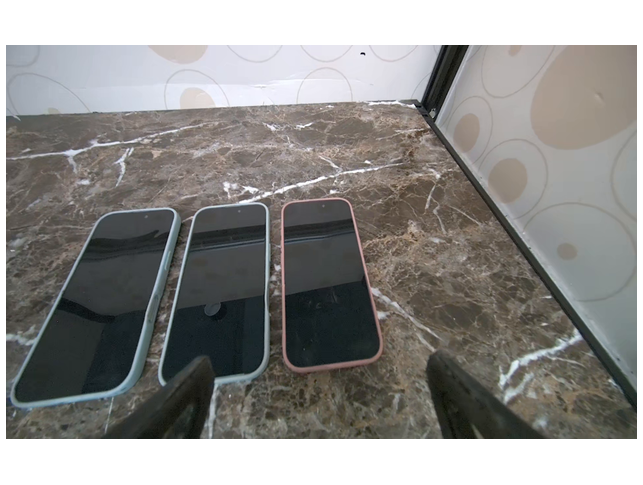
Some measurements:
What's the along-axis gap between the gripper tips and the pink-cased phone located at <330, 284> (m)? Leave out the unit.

0.088

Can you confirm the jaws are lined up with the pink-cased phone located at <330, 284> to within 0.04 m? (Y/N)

Y

